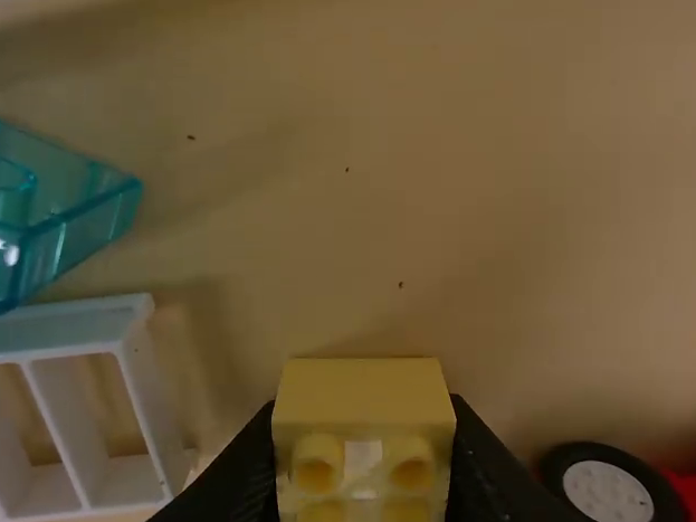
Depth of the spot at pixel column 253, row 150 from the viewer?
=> 3 inches
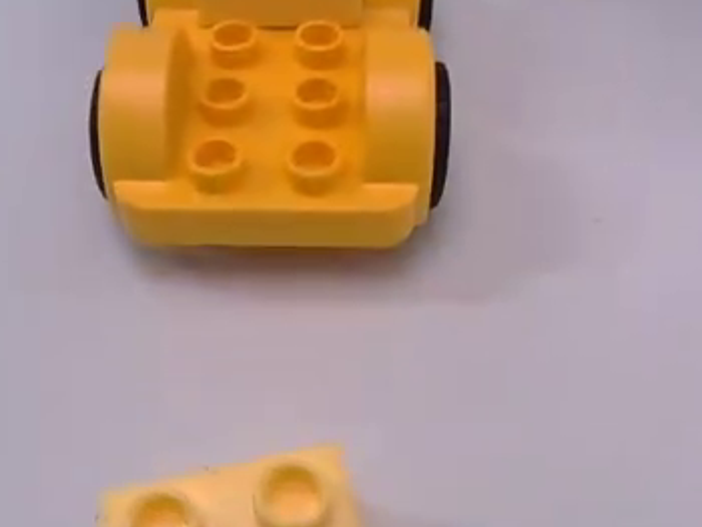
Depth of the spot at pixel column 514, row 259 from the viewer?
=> 6 inches
